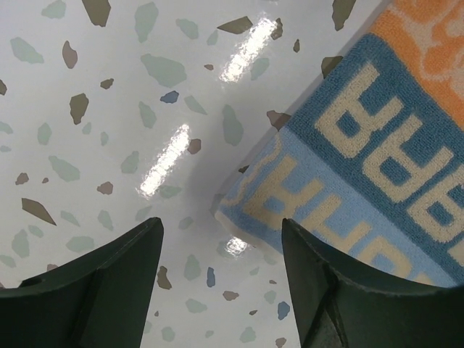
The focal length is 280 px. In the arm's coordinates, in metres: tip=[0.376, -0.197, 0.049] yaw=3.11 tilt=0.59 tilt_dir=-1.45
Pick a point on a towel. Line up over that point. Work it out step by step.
Towel: at (363, 167)
Going straight down, the gripper lands at: (227, 202)
Offset right in the picture: about 0.080 m
Offset up in the picture: about 0.025 m
Picture right, in the arm's axes = (cos(yaw), sin(yaw)) = (cos(3.11), sin(3.11)) = (-1.000, 0.032)
Picture up, in the arm's axes = (-sin(yaw), cos(yaw)) = (-0.032, -1.000)
Move = offset right * picture right + offset up * picture up = 0.080 * (-1.000, 0.032) + 0.025 * (-0.032, -1.000) = (-0.081, -0.022) m
Goal = tip + move = (0.376, -0.197) + (-0.081, -0.022) = (0.295, -0.219) m
Length of the move = sqrt((-0.081)^2 + (-0.022)^2) = 0.084 m
Lined up to begin with (within 0.02 m)? 0.084 >= 0.02, so no
